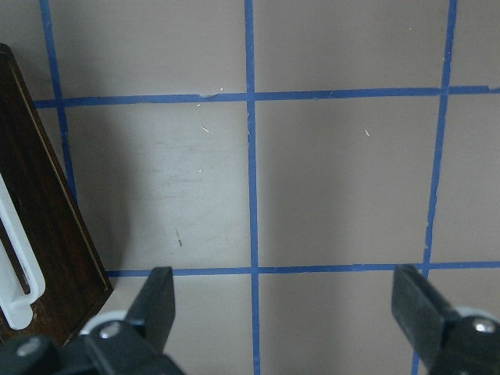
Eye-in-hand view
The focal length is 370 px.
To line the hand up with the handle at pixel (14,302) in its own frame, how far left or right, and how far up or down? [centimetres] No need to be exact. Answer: Move 24 centimetres left and 10 centimetres down.
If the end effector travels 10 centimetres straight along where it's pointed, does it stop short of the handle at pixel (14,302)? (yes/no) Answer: Yes.
